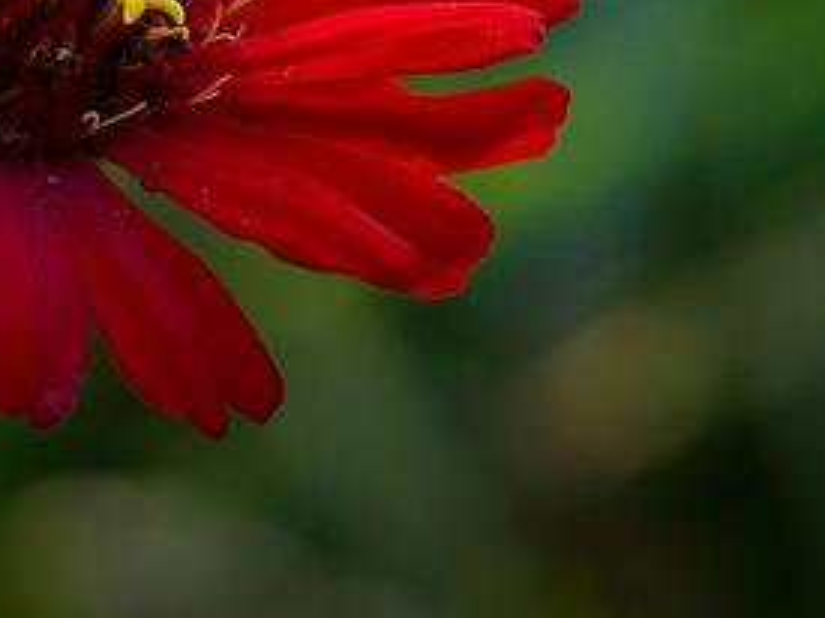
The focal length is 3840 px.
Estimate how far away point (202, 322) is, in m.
0.184
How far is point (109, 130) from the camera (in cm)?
19.8
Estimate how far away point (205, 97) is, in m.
0.199
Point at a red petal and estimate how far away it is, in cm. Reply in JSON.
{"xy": [313, 199], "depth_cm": 18.7}
